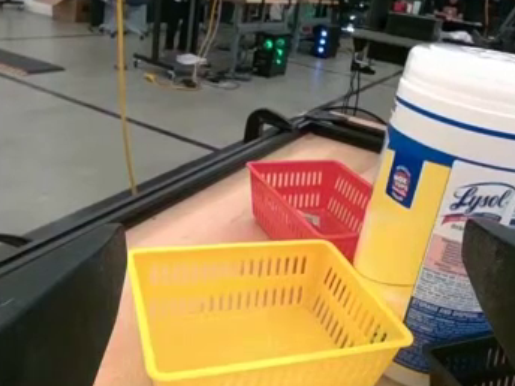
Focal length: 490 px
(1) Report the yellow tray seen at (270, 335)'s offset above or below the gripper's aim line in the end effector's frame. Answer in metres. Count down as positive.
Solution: 0.181
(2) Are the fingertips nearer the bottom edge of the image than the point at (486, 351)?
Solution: no
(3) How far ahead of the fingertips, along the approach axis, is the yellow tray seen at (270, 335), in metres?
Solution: 0.179
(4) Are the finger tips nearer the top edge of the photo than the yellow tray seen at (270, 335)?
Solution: yes
